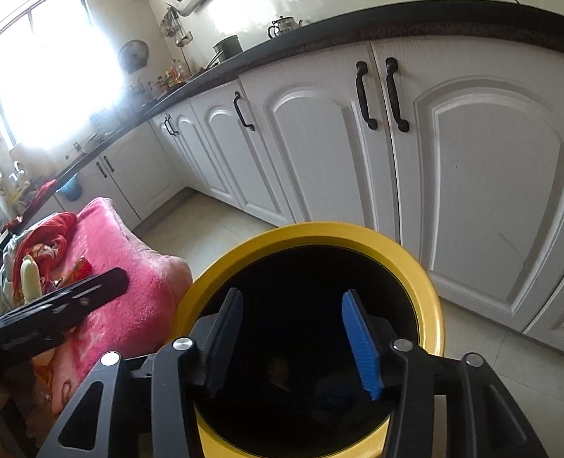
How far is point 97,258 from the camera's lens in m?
0.358

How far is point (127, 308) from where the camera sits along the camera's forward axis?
234 mm

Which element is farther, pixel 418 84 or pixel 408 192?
pixel 408 192

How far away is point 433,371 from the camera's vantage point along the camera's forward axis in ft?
0.206

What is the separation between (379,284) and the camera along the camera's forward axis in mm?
252

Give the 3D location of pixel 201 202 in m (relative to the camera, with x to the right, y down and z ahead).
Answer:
(-0.555, -0.186, 1.690)

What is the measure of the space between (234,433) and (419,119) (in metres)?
0.475

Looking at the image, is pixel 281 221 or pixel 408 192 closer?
pixel 408 192

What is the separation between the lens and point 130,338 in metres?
0.206

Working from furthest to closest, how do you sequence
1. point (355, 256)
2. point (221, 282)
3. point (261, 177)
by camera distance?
point (261, 177), point (221, 282), point (355, 256)

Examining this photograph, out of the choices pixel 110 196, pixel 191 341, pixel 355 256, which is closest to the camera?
pixel 191 341

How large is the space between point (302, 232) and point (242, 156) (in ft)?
2.095

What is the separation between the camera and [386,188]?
490mm

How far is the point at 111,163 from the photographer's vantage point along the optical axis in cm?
137.8

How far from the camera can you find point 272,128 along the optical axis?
0.634 meters

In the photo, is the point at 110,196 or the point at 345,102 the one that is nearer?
the point at 345,102

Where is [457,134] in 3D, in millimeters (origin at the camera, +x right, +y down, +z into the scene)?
(263, -145, 296)

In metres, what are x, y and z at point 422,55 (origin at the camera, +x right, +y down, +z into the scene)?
(0.195, -0.247, 0.254)

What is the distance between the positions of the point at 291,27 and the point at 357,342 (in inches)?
44.43

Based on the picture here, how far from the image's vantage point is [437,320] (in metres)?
0.159

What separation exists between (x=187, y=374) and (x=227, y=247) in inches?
46.64

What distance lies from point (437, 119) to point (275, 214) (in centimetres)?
73.8

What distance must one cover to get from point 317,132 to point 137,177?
1489mm
